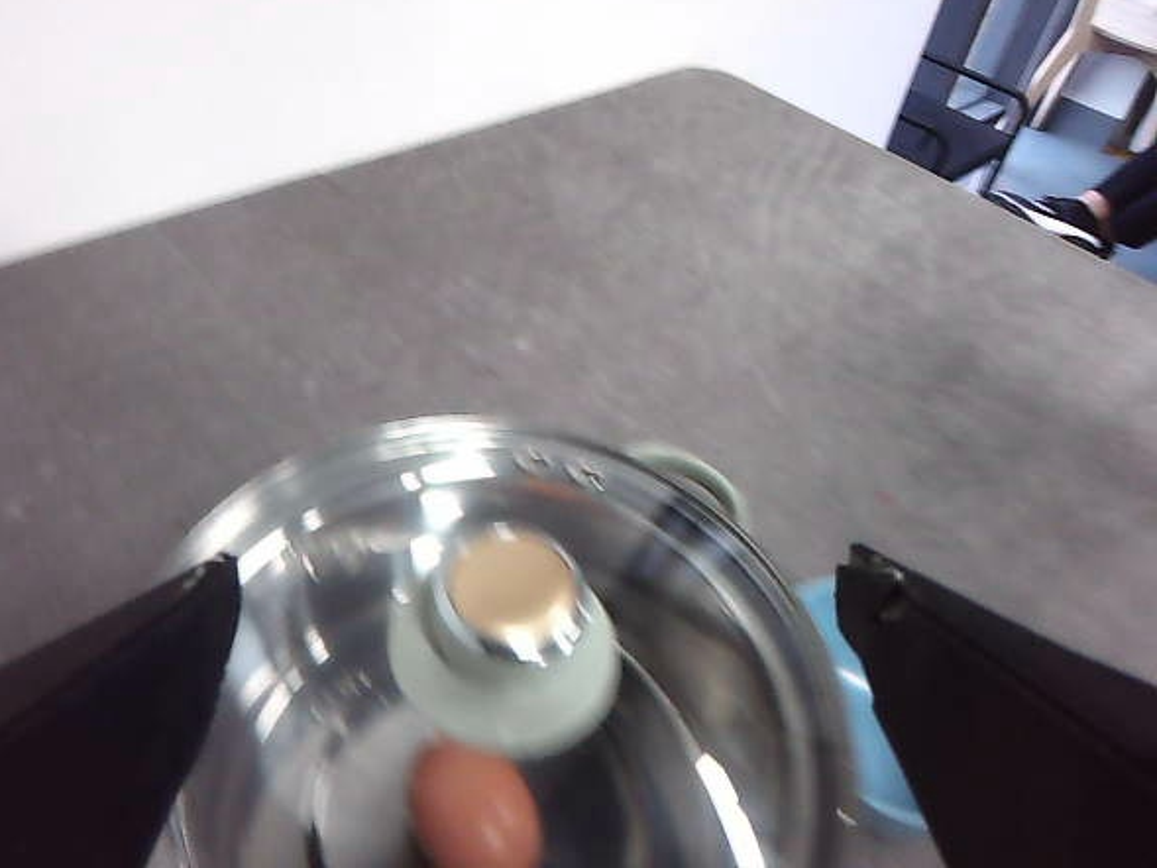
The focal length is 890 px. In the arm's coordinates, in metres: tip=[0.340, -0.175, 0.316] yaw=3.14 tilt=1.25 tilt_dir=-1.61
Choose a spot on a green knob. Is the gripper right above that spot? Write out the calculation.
Green knob: at (501, 631)
Spot straight below the gripper: below the picture
Offset right in the picture: about -0.001 m
Offset up in the picture: about 0.068 m
Picture right, in the arm's axes = (cos(yaw), sin(yaw)) = (cos(3.14), sin(3.14)) = (-1.000, 0.002)
Picture up, in the arm's axes = (-sin(yaw), cos(yaw)) = (-0.002, -1.000)
Move = offset right * picture right + offset up * picture up = -0.001 * (-1.000, 0.002) + 0.068 * (-0.002, -1.000) = (0.001, -0.068) m
Goal = tip + move = (0.340, -0.175) + (0.001, -0.068) = (0.341, -0.243) m
Distance to move = sqrt(0.001^2 + (-0.068)^2) = 0.068 m
Lined up (within 0.02 m)? 0.068 >= 0.02, so no
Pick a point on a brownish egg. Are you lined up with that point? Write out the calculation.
Brownish egg: at (476, 812)
Spot straight below the gripper: below the picture
Offset right in the picture: about -0.004 m
Offset up in the picture: about 0.069 m
Picture right, in the arm's axes = (cos(yaw), sin(yaw)) = (cos(3.14), sin(3.14)) = (-1.000, 0.002)
Picture up, in the arm's axes = (-sin(yaw), cos(yaw)) = (-0.002, -1.000)
Move = offset right * picture right + offset up * picture up = -0.004 * (-1.000, 0.002) + 0.069 * (-0.002, -1.000) = (0.004, -0.069) m
Goal = tip + move = (0.340, -0.175) + (0.004, -0.069) = (0.344, -0.244) m
Distance to move = sqrt(0.004^2 + (-0.069)^2) = 0.069 m
Lined up (within 0.02 m)? 0.069 >= 0.02, so no
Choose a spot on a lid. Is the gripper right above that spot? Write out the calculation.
Lid: at (686, 709)
Spot straight below the gripper: below the picture
Offset right in the picture: about 0.083 m
Offset up in the picture: about 0.123 m
Picture right, in the arm's axes = (cos(yaw), sin(yaw)) = (cos(3.14), sin(3.14)) = (-1.000, 0.002)
Picture up, in the arm's axes = (-sin(yaw), cos(yaw)) = (-0.002, -1.000)
Move = offset right * picture right + offset up * picture up = 0.083 * (-1.000, 0.002) + 0.123 * (-0.002, -1.000) = (-0.083, -0.123) m
Goal = tip + move = (0.340, -0.175) + (-0.083, -0.123) = (0.257, -0.298) m
Distance to move = sqrt((-0.083)^2 + (-0.123)^2) = 0.148 m
Lined up (within 0.02 m)? 0.148 >= 0.02, so no
